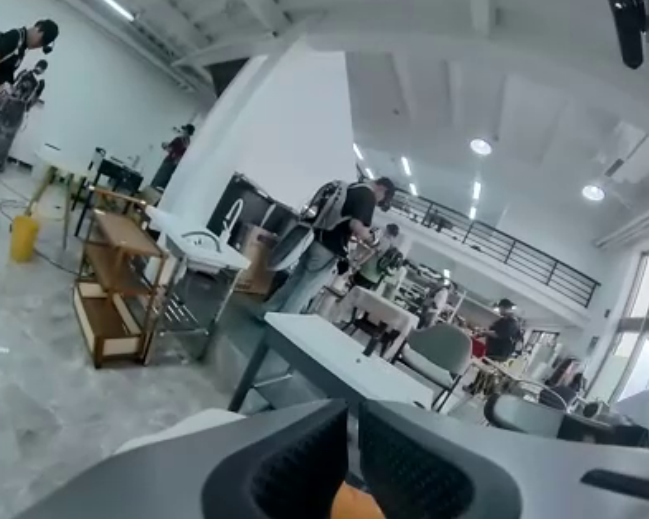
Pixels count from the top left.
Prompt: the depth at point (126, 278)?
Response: 1277 millimetres, roughly.

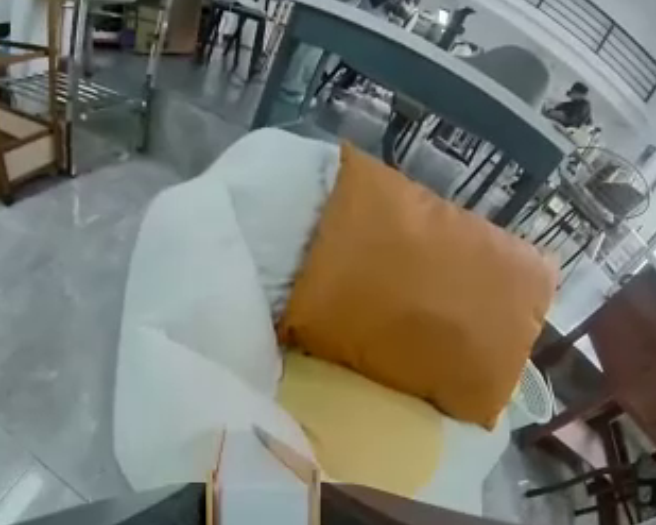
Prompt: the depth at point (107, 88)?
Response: 1247 millimetres, roughly.

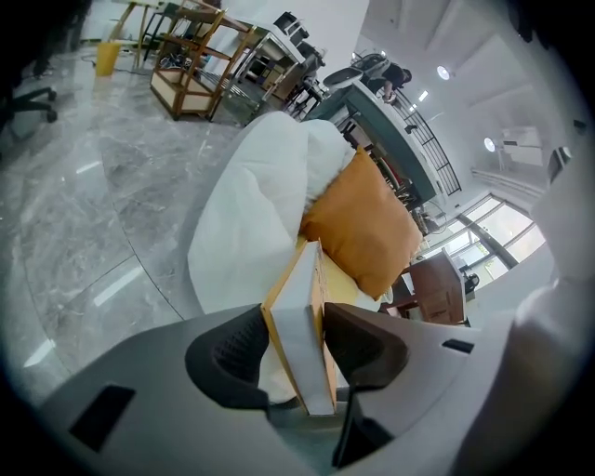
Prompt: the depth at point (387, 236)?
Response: 459 millimetres, roughly.

